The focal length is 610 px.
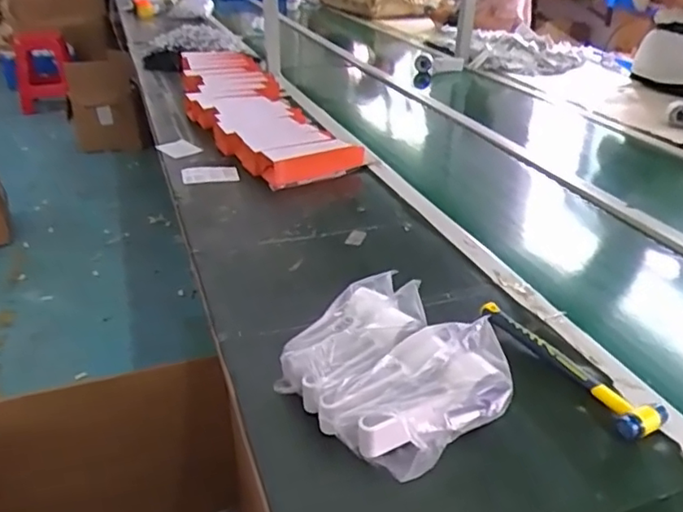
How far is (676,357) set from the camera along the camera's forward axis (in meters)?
2.246

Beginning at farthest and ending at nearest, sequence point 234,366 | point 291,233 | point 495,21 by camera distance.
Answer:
point 495,21 → point 291,233 → point 234,366

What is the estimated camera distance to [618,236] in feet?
7.148

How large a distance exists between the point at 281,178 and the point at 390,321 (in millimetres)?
576

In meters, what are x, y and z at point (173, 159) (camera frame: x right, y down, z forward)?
(-0.364, -0.209, 1.312)

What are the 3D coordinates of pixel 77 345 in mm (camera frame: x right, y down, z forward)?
(-861, 293, 1975)

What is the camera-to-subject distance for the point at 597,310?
2.311 meters

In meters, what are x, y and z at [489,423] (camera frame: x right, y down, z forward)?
(0.155, 0.175, 0.632)

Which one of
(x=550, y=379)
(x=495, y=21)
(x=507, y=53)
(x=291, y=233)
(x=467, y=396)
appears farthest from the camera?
(x=495, y=21)

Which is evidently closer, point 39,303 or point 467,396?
point 467,396

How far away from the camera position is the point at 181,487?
92.4 centimetres

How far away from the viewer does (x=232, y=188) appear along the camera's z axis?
119.1 centimetres

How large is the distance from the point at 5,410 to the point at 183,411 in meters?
0.248

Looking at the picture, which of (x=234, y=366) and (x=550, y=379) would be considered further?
(x=234, y=366)

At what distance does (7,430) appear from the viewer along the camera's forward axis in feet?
2.836

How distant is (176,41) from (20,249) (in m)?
1.055

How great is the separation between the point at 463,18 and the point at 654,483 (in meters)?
1.955

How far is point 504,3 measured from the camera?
2625 millimetres

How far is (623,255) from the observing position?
2.187m

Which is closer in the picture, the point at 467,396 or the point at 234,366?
the point at 467,396

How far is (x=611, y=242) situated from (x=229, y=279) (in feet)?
5.697

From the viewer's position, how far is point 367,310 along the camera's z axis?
723 mm

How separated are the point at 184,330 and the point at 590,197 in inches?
58.15
